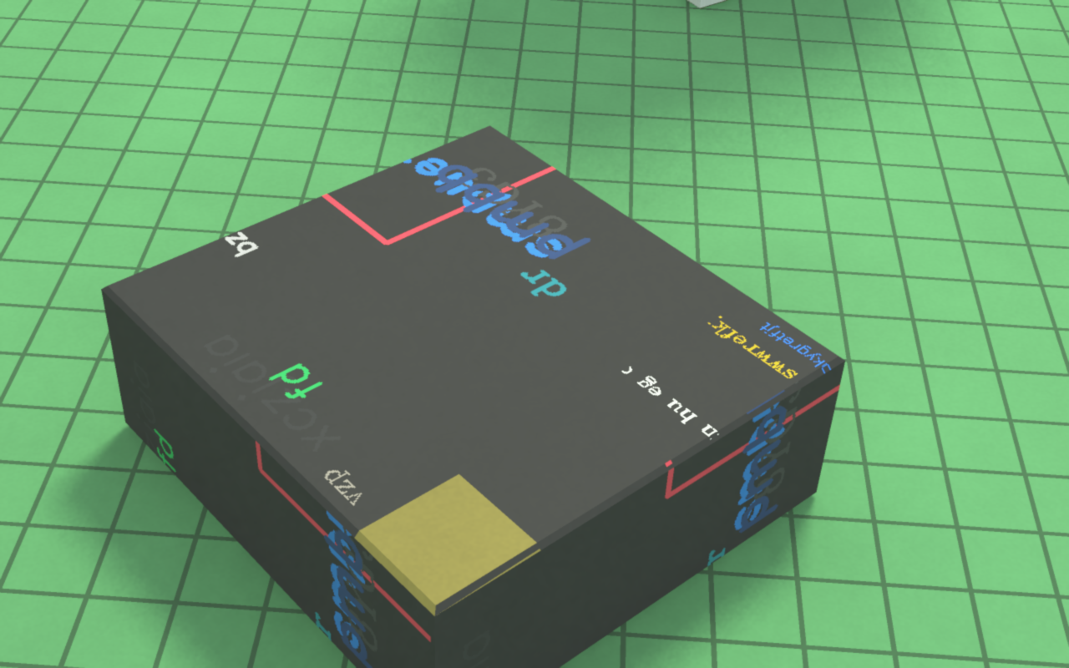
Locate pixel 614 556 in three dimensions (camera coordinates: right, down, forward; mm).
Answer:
(11, 31, 211)

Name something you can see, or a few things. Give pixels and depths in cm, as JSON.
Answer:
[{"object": "box", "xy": [469, 407], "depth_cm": 21.6}]

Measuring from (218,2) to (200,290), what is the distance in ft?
0.513

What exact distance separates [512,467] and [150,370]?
63 millimetres

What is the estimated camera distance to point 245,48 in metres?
0.353

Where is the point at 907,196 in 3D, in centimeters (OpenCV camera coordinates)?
(7.8, -2.9, 31.6)

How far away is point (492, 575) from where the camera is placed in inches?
7.59

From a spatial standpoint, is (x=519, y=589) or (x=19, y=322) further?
(x=19, y=322)

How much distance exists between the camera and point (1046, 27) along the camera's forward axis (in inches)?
14.81

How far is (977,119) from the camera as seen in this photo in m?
0.341

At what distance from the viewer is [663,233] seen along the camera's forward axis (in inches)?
11.91

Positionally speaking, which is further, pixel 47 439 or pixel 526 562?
pixel 47 439

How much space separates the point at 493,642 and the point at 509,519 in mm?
17

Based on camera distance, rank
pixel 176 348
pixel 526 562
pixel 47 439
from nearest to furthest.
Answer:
pixel 526 562 < pixel 176 348 < pixel 47 439

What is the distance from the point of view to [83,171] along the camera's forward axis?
312 mm

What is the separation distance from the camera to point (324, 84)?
342 mm

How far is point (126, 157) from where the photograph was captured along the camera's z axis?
0.316 metres

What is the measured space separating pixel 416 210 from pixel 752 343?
0.062m
